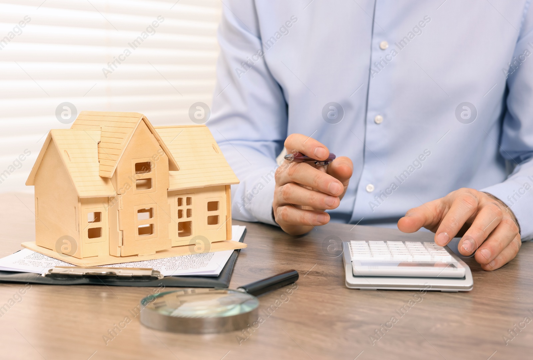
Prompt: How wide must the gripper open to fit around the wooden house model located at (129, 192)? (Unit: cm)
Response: 18.8

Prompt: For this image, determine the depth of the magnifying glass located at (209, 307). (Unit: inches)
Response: 18.7

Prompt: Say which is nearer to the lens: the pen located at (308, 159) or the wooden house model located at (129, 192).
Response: wooden house model

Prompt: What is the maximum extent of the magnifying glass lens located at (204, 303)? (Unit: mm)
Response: 83

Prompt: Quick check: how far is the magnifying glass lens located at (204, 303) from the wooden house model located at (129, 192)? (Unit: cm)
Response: 15.5

